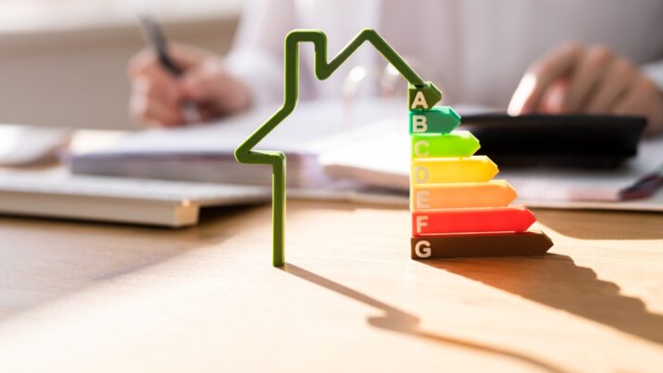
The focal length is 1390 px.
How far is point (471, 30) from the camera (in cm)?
122.5
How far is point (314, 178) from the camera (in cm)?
78.7
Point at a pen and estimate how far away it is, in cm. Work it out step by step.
Position in the image: (166, 61)
Edges: (144, 15), (196, 122)
Span in the image = sqrt((196 - 144)^2 + (122 - 15)^2) = 119 px
True span: about 8.8 cm
Depth = focal length * true span / span in the image = 1390 * 8.8 / 119 = 102.8 cm
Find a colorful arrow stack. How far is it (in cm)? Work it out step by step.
Position in the image: (460, 191)
Edges: (407, 94), (497, 255)
Span in the image = sqrt((497 - 407)^2 + (255 - 94)^2) = 184 px
True span: about 8.3 cm
Depth = focal length * true span / span in the image = 1390 * 8.3 / 184 = 62.7 cm
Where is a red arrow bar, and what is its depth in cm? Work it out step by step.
Position in the image: (473, 220)
Edges: (413, 223), (535, 218)
Span in the image = sqrt((535 - 413)^2 + (223 - 218)^2) = 122 px
True span: about 5.5 cm
Depth = focal length * true span / span in the image = 1390 * 5.5 / 122 = 62.7 cm
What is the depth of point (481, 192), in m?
0.625
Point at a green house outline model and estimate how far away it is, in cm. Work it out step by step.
Position in the image: (290, 106)
Edges: (273, 265), (366, 28)
Span in the image = sqrt((366 - 273)^2 + (265 - 28)^2) = 255 px
True span: about 11.2 cm
Depth = focal length * true span / span in the image = 1390 * 11.2 / 255 = 61.1 cm
